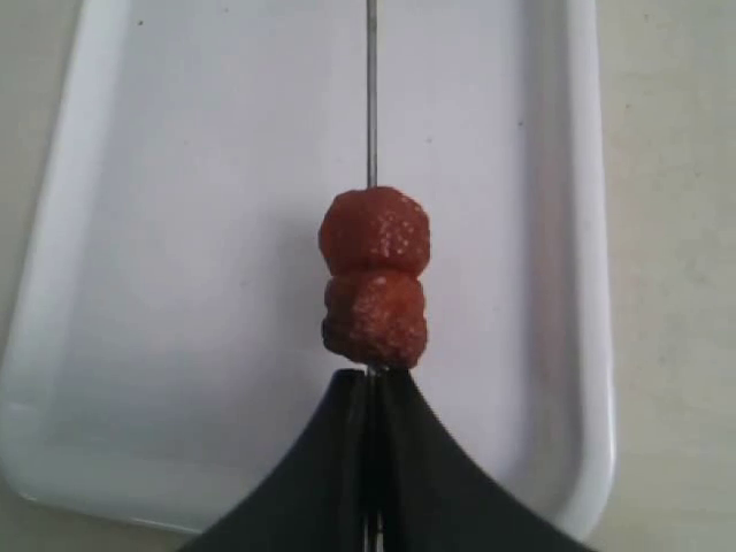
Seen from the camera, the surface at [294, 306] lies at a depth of 16.3 centimeters.
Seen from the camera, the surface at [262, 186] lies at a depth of 17.9 centimeters.
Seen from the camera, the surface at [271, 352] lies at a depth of 16.2 centimeters.
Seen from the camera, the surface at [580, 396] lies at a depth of 12.1 centimeters.
